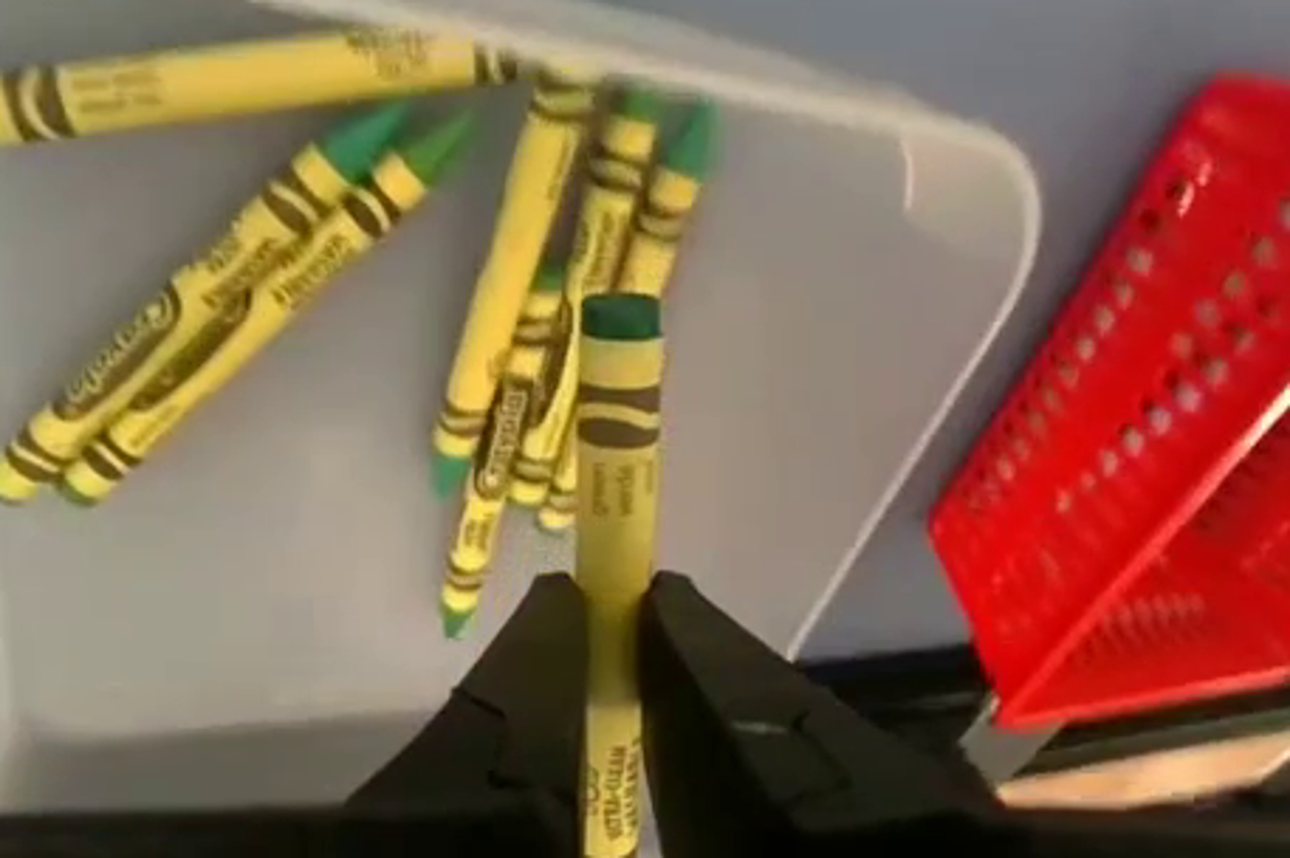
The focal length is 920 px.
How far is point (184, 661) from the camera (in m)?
0.198
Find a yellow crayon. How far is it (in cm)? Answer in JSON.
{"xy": [122, 91], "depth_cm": 11.8}
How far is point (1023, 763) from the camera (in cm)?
33.7
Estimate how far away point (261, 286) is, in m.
0.141
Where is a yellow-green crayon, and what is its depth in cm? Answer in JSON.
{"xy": [416, 162], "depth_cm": 13.5}
